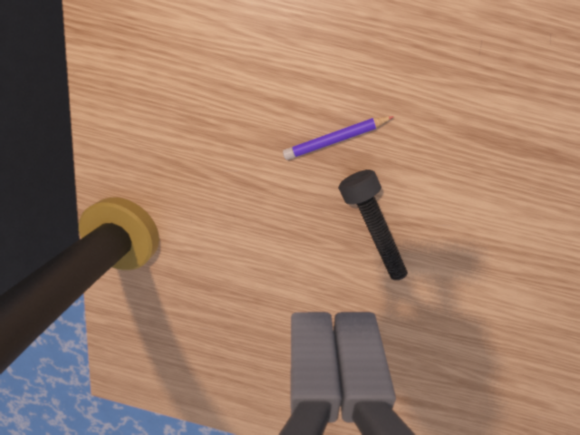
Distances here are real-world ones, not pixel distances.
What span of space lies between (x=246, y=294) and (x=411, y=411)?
0.968 feet

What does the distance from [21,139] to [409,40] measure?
631 millimetres

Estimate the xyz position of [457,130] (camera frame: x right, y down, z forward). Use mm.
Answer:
(155, -81, 301)

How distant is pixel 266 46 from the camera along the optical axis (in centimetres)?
29.2

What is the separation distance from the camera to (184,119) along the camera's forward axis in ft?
1.08

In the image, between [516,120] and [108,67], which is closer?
[516,120]

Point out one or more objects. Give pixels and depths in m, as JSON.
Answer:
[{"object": "pen", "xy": [334, 137], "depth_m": 0.307}, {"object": "bolt", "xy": [362, 195], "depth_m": 0.299}]

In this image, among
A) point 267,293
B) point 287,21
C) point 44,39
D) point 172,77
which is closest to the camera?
point 287,21

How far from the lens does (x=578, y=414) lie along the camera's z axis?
42.7 centimetres

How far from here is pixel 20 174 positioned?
0.57 metres

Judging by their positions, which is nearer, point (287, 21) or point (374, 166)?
point (287, 21)

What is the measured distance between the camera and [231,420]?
524 mm

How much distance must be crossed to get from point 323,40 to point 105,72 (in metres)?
0.21

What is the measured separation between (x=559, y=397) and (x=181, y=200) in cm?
53.6

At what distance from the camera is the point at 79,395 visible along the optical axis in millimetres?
1757

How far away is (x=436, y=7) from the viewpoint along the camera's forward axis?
265mm

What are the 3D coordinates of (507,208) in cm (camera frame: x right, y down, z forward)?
(21.8, -0.9, 32.6)

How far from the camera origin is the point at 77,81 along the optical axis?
12.84 inches
